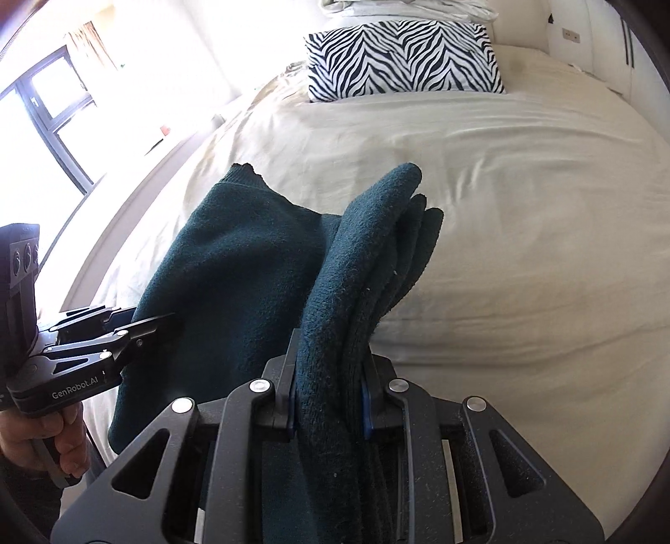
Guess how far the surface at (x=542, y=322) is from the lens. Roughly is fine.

Looks like 19 cm.

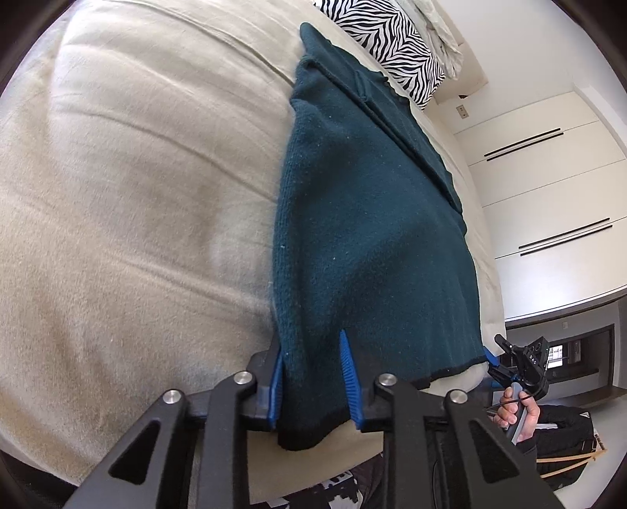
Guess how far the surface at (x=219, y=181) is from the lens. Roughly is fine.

Looks like 10 cm.

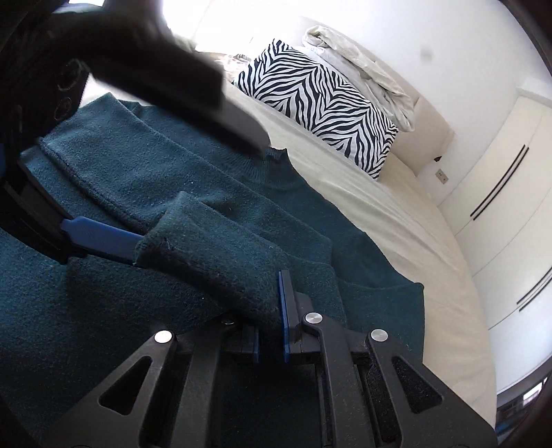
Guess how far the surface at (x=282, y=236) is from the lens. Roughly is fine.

Looks like 21 cm.

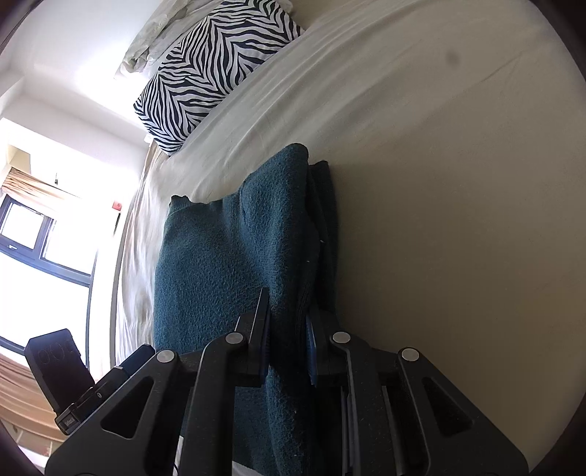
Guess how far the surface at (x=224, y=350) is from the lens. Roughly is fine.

Looks like 7 cm.

